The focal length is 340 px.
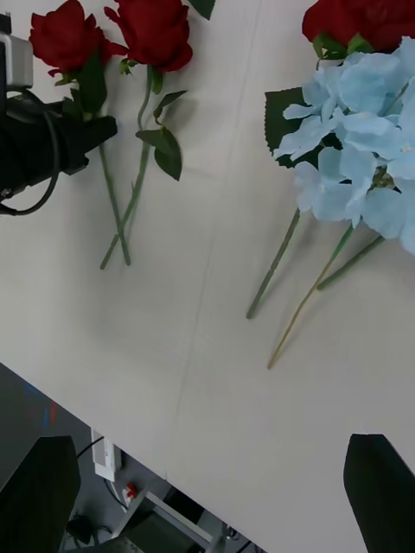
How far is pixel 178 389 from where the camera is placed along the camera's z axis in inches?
16.59

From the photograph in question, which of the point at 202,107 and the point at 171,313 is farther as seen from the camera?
the point at 171,313

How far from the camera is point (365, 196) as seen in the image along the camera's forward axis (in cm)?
19.7

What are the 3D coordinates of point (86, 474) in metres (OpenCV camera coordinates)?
(-0.588, 0.998, 1.701)

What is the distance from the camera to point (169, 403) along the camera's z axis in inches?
16.98

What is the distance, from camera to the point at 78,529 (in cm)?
169.5

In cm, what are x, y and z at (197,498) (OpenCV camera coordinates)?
(-0.7, 28.0, 42.5)

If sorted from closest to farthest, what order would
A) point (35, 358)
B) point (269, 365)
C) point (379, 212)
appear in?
point (379, 212) → point (269, 365) → point (35, 358)

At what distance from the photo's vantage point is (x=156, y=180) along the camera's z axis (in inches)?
15.95

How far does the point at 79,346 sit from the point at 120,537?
362 millimetres

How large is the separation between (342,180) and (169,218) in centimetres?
22.7

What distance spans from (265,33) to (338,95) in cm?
16.5

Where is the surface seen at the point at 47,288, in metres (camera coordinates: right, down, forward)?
(-0.245, 0.016, 0.534)

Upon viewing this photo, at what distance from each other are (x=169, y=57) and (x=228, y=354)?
0.322m

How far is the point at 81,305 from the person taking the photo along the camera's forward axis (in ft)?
1.630

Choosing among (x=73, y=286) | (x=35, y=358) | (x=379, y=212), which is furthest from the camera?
(x=35, y=358)

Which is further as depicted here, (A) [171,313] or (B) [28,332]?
(B) [28,332]

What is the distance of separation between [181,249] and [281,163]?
6.93 inches

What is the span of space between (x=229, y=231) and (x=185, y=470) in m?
0.308

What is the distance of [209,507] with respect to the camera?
1.370ft

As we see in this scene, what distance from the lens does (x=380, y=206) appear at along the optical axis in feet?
0.659

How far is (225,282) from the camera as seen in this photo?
0.372 metres

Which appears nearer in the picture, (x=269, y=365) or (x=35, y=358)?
(x=269, y=365)
